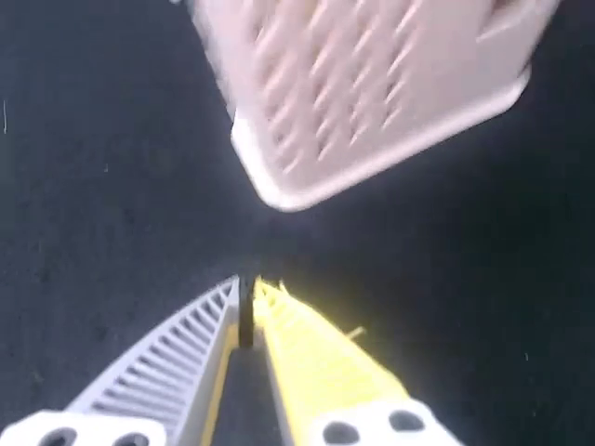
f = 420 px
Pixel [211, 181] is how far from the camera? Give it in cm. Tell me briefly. Pixel [211, 181] appears at a camera distance of 21.9 centimetres.
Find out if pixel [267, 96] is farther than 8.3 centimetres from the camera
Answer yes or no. Yes.
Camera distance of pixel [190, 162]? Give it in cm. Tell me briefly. Measured from the camera, pixel [190, 162] is 22.7 centimetres away.
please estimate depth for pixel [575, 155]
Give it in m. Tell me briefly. The distance from the camera to pixel [575, 155] is 0.195 metres.
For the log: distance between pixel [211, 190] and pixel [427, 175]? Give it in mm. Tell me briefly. Pixel [427, 175] lies at a distance from pixel [211, 190] of about 107 millimetres.
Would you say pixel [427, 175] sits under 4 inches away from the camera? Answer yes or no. No.
